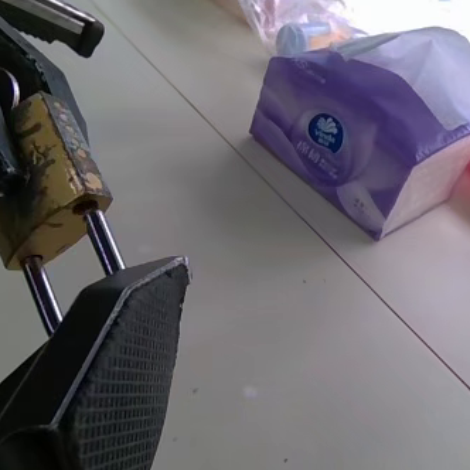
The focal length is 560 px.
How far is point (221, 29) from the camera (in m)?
0.508
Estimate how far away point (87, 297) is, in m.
0.077
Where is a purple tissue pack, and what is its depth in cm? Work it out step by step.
Pixel: (367, 128)
Opposite edges: (311, 185), (442, 27)
Span in pixels = √((442 − 311)² + (185 − 27)²) = 205 px
True span ≈ 12.7 cm
Distance from the camera = focal length × true span ÷ span in pixels = 560 × 12.7 ÷ 205 = 34.7 cm
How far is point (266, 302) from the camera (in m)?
0.300
